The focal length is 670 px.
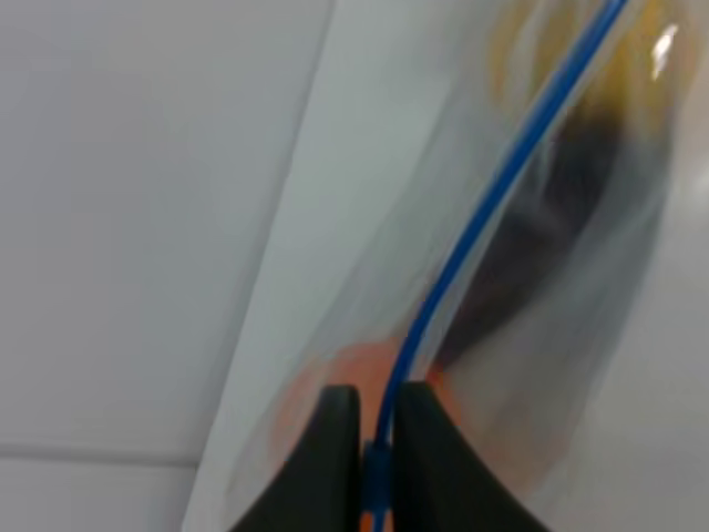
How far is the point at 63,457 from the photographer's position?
426 mm

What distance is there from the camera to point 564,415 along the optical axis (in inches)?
10.96

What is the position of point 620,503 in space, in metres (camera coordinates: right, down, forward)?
(0.099, 0.089, 0.251)

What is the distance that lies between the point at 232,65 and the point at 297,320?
0.571 ft

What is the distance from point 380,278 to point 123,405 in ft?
0.642

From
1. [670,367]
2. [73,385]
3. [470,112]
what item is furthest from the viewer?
[73,385]

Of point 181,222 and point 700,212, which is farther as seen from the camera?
point 181,222

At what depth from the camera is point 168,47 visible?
42.5 cm

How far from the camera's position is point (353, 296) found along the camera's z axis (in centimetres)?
38.3

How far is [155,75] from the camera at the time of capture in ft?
1.389

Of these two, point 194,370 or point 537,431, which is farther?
point 194,370

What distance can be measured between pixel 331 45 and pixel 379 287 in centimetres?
18.8

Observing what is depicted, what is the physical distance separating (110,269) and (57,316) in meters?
0.042

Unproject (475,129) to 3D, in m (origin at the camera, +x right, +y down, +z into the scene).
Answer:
(0.063, -0.068, 0.347)

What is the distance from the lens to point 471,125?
0.349m

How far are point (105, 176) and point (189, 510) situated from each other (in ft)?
0.731

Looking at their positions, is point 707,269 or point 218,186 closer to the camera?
point 707,269

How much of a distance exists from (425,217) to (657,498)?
172mm

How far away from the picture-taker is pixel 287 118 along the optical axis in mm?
463

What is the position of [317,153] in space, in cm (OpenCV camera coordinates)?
(-2.3, -7.1, 44.5)

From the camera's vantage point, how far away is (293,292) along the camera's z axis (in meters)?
0.426

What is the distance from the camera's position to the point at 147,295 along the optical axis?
436mm

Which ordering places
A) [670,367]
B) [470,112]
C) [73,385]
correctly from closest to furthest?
1. [670,367]
2. [470,112]
3. [73,385]
